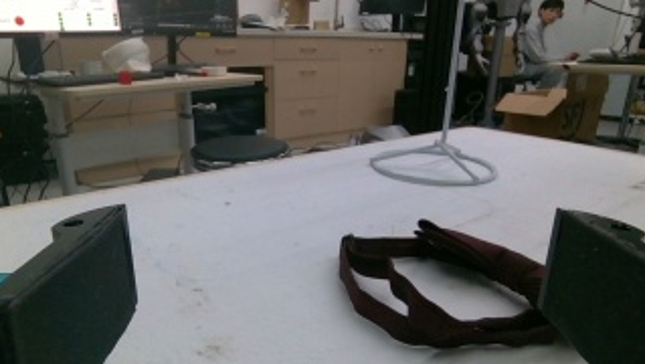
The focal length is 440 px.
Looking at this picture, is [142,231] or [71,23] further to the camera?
[71,23]

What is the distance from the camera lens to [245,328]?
0.714 feet

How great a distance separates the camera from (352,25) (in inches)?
141.37

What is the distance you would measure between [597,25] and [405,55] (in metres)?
1.399

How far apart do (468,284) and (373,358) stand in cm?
9.4

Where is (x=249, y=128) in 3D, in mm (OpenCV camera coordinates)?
(-497, -360, 2970)

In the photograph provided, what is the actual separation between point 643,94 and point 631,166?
3223 mm

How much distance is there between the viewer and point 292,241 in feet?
1.036

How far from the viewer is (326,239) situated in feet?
1.050

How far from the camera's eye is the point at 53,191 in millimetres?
2215

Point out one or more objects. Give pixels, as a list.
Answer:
- bow tie [441,284]

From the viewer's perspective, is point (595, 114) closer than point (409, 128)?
Yes

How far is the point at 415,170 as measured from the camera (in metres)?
0.499

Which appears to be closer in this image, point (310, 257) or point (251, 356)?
point (251, 356)

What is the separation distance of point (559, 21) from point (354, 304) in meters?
4.180

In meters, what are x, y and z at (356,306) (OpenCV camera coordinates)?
(0.018, 0.067, 0.235)

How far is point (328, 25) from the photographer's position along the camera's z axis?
10.975 feet

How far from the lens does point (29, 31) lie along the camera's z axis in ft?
4.659
